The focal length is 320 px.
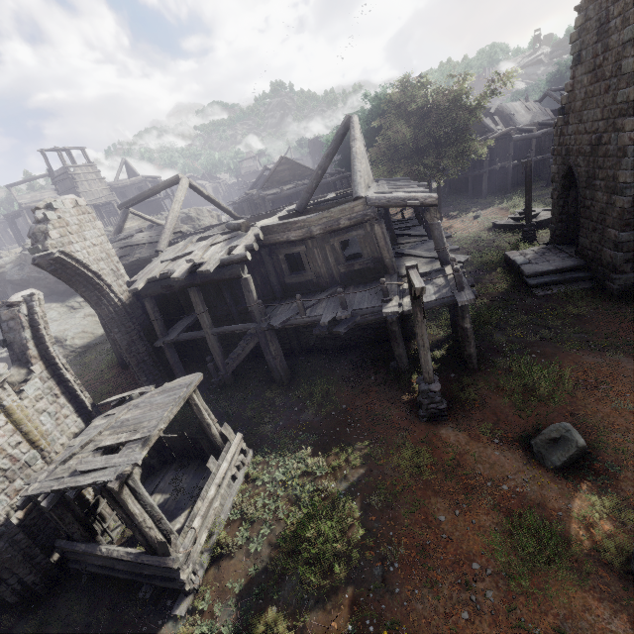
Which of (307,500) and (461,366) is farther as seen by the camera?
(461,366)

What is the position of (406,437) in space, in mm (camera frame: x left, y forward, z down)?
(-2565, 9070, 3444)

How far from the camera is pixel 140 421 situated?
23.8 ft

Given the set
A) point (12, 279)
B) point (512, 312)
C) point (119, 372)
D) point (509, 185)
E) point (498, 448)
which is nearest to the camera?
point (498, 448)

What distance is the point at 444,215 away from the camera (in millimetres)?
30531

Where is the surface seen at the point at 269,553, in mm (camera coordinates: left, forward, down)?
(1067, 7191, 5360)

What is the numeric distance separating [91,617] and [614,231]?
19293 mm

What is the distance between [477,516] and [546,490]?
1.63 metres

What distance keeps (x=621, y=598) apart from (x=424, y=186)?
570 inches

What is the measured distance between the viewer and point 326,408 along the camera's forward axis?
10836 mm

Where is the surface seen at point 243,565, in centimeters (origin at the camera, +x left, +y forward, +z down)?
(165, 708, 554)

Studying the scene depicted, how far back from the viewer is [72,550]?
716 cm

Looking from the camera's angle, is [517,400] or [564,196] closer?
[517,400]

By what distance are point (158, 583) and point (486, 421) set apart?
8.98 metres

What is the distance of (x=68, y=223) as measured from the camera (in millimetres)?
11406

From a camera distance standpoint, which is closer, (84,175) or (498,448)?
(498,448)

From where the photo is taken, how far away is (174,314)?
15492mm

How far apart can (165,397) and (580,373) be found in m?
11.6

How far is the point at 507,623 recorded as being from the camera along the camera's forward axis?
5.32 meters

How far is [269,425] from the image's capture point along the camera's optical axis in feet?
35.5

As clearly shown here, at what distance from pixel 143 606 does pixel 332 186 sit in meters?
40.3

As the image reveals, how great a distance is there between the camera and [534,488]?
7059 mm

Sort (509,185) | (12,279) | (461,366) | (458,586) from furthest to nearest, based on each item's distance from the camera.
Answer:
(509,185)
(12,279)
(461,366)
(458,586)
